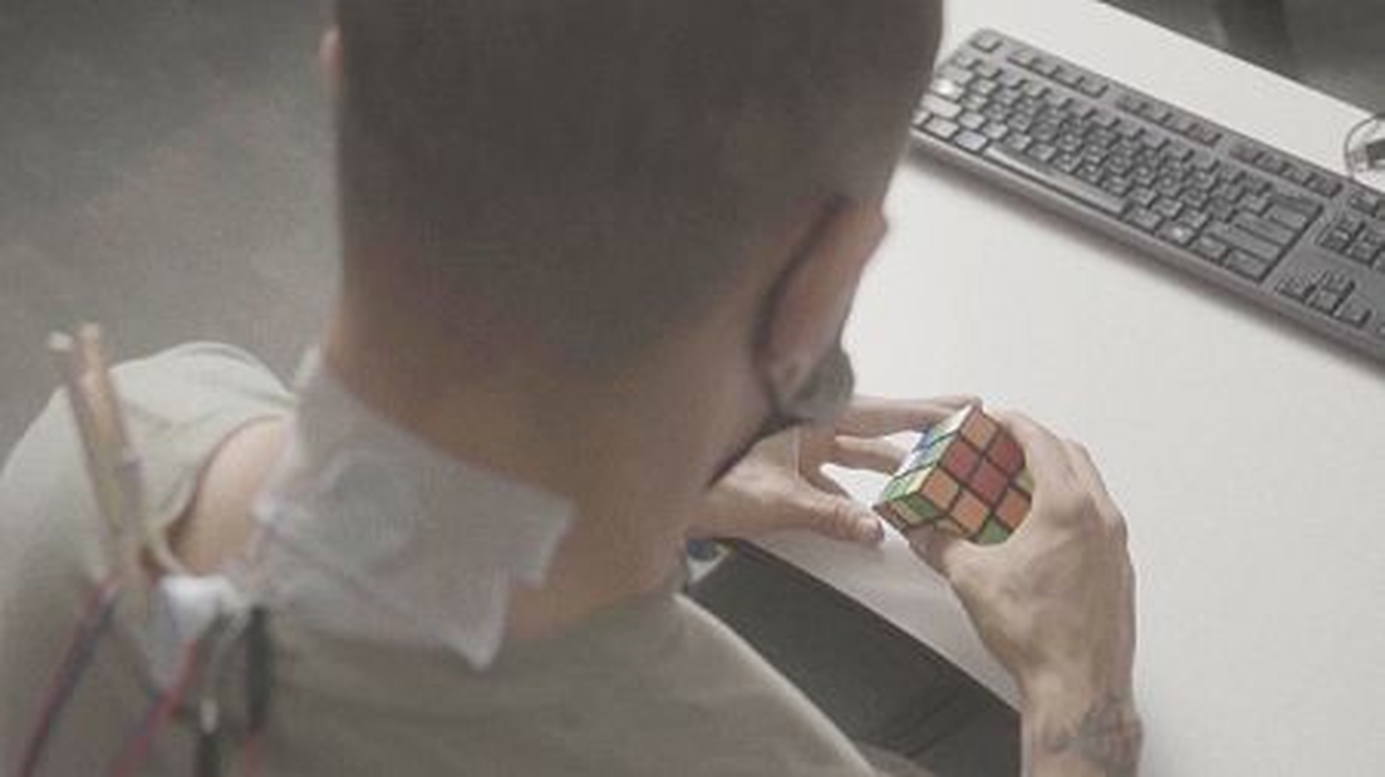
Query: Next, the distance between the keyboard key at pixel column 1057, row 179 and the rubik's cube at pixel column 962, row 480. [feet] Reply in plain English.
Result: Close to 0.8 ft.
Query: I'm wondering whether the rubik's cube at pixel column 962, row 480 is less wide than 0.1 ft. Reply YES or NO.
Result: NO
Query: the depth at the keyboard key at pixel column 1057, row 179? [feet] Reply in plain English.
Result: Depth: 5.1 ft.
